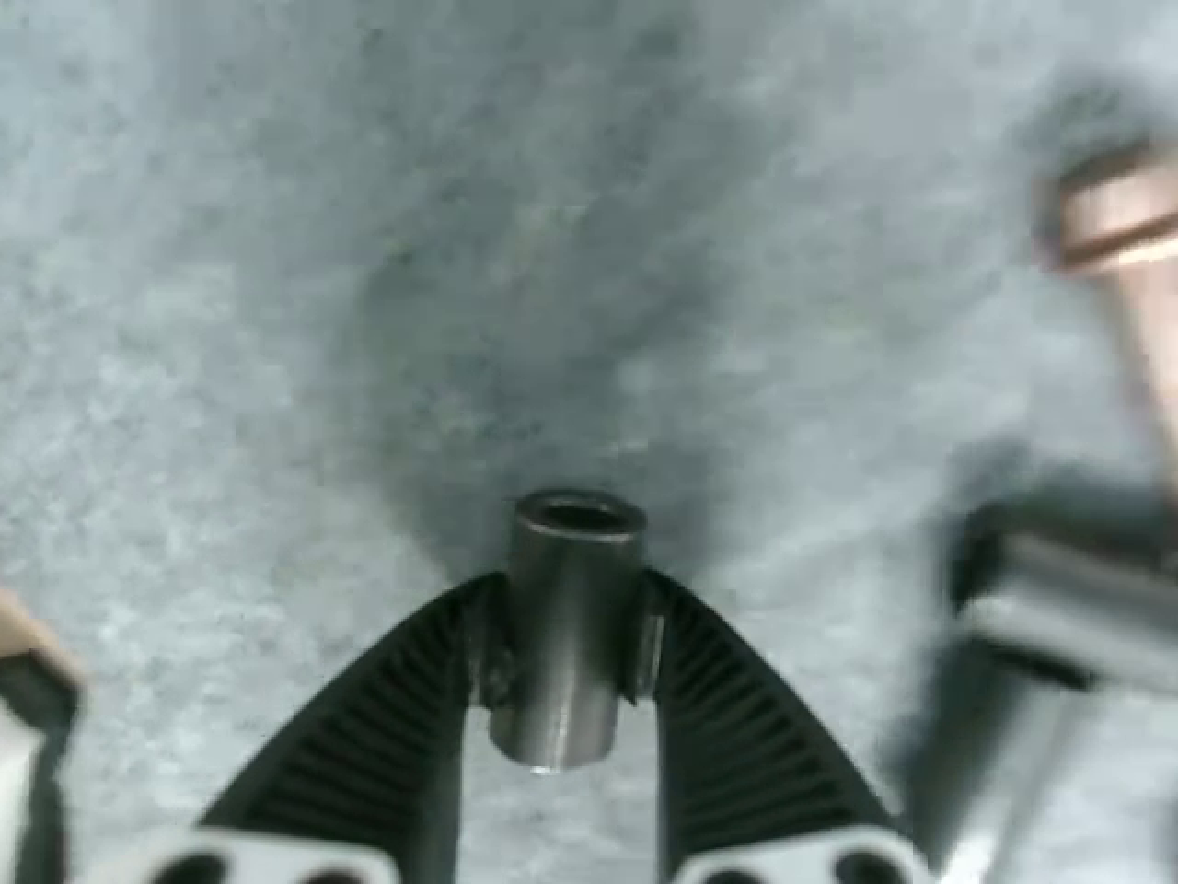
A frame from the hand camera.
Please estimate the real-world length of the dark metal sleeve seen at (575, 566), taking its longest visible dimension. 3.8 cm
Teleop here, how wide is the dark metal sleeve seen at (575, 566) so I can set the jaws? 1.6 cm
